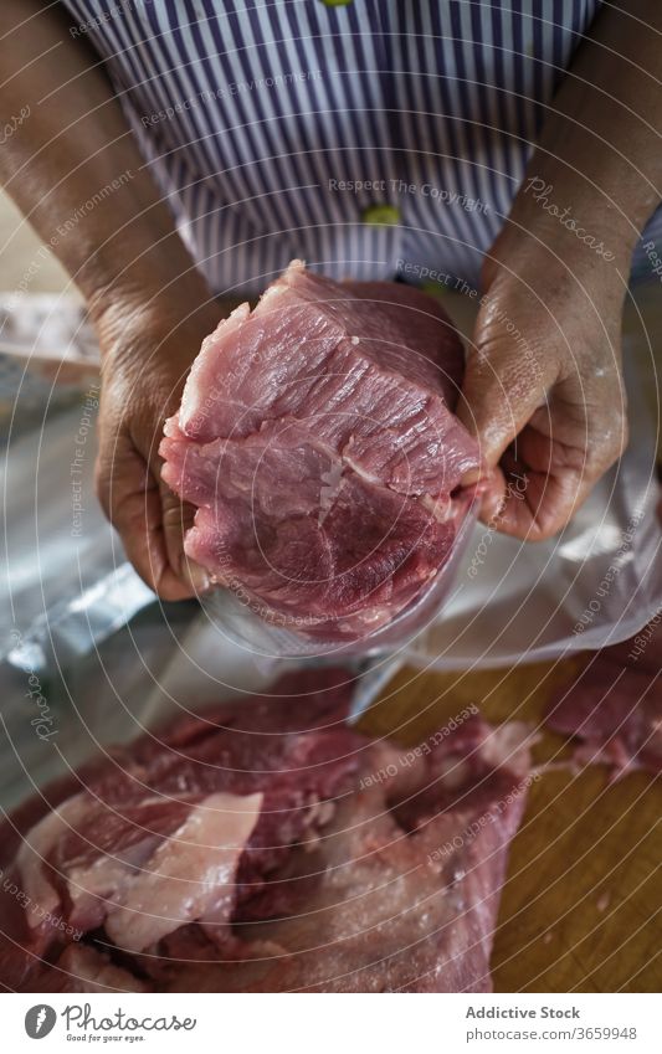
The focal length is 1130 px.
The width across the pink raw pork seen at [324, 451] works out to 13.1 cm.
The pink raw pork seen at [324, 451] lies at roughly 46.9 cm from the camera.
